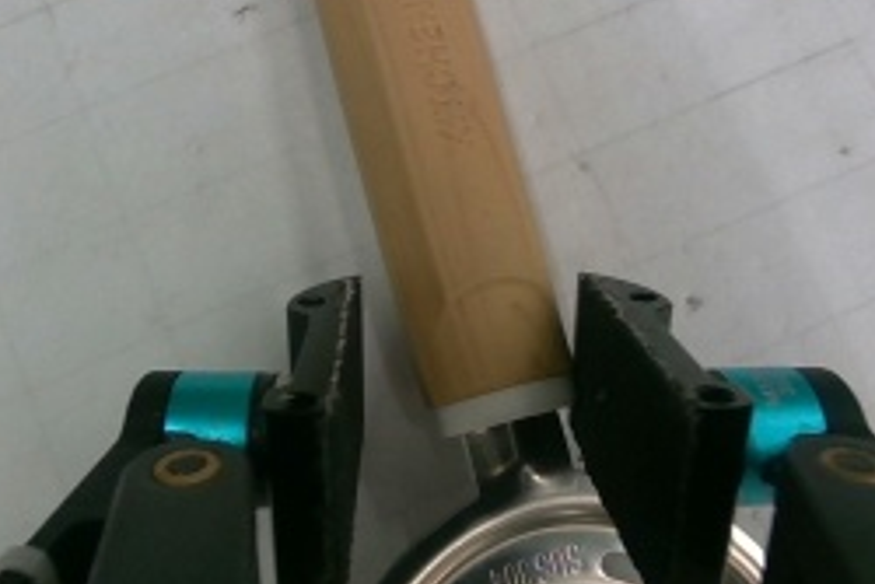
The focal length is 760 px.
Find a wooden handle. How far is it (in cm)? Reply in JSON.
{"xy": [411, 57], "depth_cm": 9.0}
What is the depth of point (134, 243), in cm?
12.0
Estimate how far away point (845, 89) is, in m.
0.121
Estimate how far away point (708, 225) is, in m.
0.119
